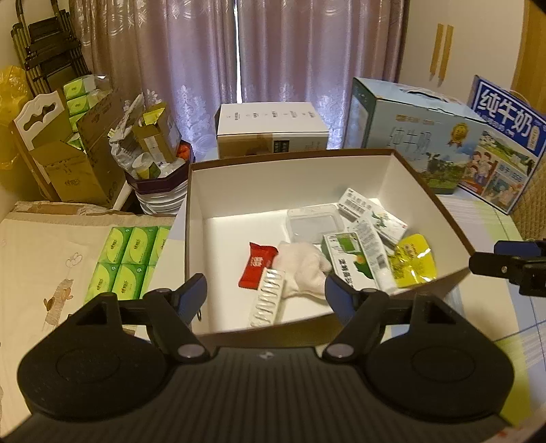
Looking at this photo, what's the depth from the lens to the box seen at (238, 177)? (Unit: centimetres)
37.9 centimetres
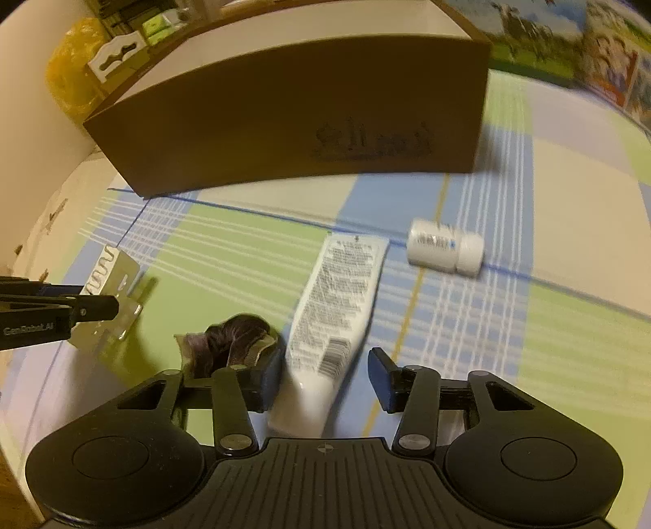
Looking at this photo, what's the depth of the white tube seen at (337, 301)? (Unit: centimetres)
18.6 centimetres
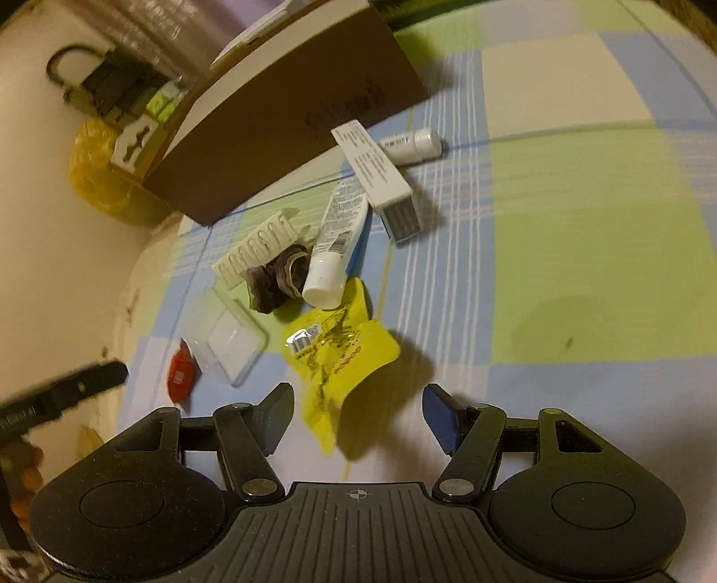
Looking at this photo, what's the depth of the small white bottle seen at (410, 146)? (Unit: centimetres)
24.3 centimetres
